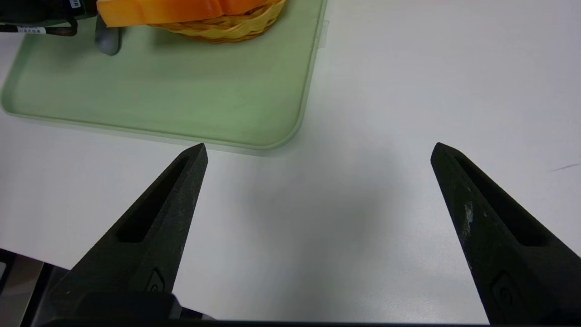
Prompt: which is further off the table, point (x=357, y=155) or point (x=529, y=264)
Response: point (x=529, y=264)

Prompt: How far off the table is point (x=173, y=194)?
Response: approx. 16.3 centimeters

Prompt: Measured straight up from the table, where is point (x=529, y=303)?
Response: approx. 16.4 centimeters

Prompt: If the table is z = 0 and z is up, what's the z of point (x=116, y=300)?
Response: approx. 19.2 centimeters

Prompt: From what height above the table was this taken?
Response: approx. 24.1 centimeters

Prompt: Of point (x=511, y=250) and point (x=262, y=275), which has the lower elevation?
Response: point (x=262, y=275)

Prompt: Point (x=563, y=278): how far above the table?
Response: approx. 16.5 centimeters

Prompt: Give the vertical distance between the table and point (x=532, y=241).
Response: approx. 15.5 centimeters

